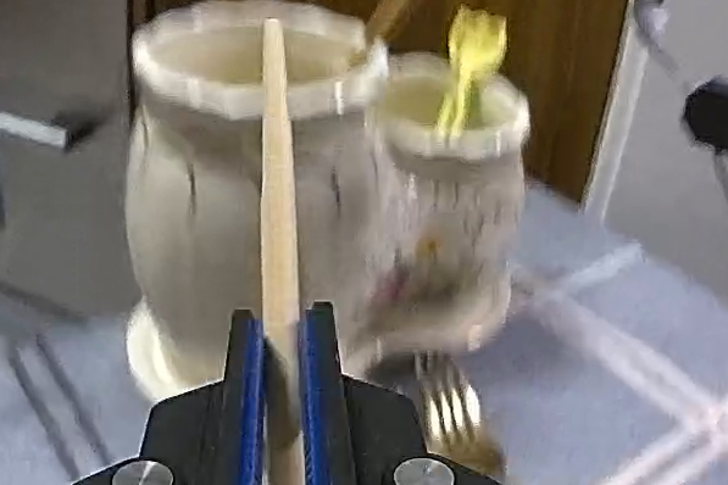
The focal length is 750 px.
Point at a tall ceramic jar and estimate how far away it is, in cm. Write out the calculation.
Pixel: (200, 244)
Opposite edges: (127, 190), (379, 195)
Apparent span = sqrt((379 - 127)^2 + (195 - 190)^2) = 252 px
Real span ≈ 8.5 cm
Depth = focal length * real span / apparent span = 750 * 8.5 / 252 = 25.3 cm
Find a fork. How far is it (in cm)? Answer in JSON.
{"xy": [451, 408], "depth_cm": 30.4}
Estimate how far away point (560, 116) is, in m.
0.582
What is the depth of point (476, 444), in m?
0.293
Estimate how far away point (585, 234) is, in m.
0.441
